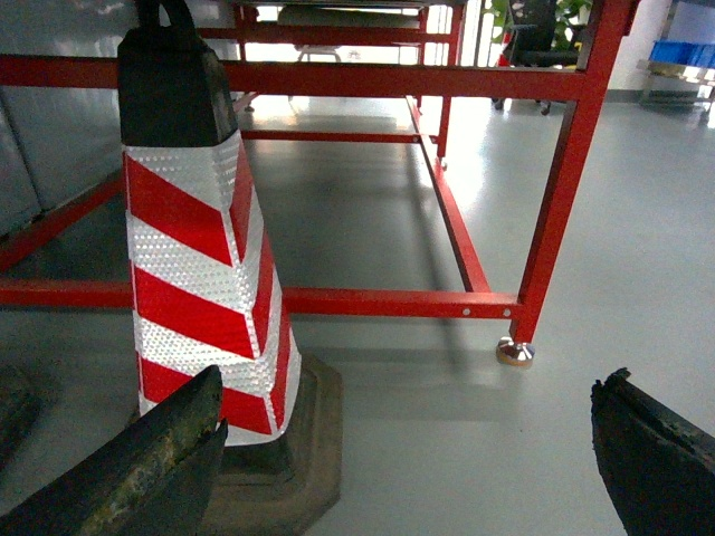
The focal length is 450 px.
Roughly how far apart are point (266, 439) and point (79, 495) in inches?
22.94

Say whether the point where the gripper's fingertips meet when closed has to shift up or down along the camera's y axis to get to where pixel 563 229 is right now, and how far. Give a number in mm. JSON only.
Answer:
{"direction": "up", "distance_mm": 111}

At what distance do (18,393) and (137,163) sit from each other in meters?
0.592

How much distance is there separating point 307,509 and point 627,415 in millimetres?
655

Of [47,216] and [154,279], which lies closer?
[154,279]

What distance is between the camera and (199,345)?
1.799ft

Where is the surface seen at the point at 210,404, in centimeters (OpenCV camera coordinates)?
(-3.0, 2.5, 8.6)

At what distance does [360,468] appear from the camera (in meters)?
0.731

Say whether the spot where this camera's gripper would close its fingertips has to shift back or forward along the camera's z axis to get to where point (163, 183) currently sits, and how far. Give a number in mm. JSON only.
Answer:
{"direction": "forward", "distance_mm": 369}

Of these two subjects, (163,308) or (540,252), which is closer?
(163,308)

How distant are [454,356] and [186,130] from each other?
735mm

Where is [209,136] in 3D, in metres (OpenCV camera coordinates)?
(-0.161, -0.144, 0.459)

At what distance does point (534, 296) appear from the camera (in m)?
0.933

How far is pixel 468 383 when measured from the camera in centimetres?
91.2

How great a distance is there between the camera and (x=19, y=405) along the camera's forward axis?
0.765 metres

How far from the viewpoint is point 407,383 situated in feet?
2.985

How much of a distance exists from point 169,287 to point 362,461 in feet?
1.415

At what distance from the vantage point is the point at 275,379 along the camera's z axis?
0.591 m

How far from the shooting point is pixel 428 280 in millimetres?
1214

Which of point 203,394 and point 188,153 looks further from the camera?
point 188,153

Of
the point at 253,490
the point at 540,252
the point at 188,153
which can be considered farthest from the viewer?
the point at 540,252

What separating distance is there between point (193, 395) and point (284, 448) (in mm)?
604

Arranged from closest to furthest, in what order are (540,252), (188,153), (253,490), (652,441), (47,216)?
(652,441) → (188,153) → (253,490) → (540,252) → (47,216)

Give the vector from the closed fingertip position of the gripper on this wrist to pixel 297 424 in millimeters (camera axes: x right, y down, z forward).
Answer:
(-119, 215, 617)

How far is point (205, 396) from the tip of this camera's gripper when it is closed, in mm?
43

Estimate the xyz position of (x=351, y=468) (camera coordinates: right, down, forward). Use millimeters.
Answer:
(-24, 313, 728)

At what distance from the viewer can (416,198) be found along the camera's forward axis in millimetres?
1810
